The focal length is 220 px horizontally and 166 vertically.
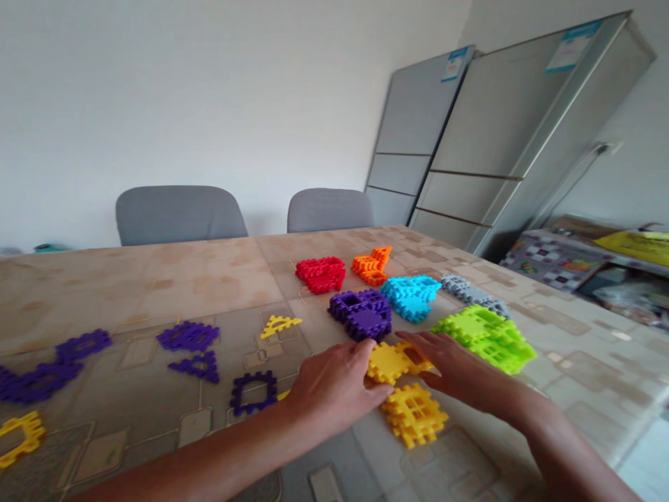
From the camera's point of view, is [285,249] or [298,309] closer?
[298,309]

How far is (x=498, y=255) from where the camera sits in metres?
1.84

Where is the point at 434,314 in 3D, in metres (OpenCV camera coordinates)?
(0.195, 0.165, 0.443)

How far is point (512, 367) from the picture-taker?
0.30 meters

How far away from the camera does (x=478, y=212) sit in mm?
1305

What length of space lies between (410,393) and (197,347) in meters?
0.30

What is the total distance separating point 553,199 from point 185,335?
1.98 metres

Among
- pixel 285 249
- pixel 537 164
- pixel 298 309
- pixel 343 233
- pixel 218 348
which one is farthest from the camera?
pixel 537 164

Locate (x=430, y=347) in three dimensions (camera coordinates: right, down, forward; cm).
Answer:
(12.0, 16.3, 28.7)

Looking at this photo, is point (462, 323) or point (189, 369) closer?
point (189, 369)

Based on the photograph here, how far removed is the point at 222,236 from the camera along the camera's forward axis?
0.89 metres

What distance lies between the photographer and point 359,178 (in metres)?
1.99

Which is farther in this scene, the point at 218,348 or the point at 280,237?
the point at 280,237

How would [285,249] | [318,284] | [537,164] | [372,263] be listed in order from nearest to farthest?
[318,284] → [372,263] → [285,249] → [537,164]

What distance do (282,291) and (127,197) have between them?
80.3 cm

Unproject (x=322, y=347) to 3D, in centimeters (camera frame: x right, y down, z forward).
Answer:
(-2.1, 20.0, 34.7)

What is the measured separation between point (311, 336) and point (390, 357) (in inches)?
5.03

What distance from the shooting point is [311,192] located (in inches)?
36.94

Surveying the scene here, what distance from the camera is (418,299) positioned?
45.6 cm

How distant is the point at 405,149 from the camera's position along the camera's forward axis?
154.9 centimetres

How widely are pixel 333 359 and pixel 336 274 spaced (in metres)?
0.28

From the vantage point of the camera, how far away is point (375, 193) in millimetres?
1927

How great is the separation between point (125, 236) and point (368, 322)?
95.8 cm
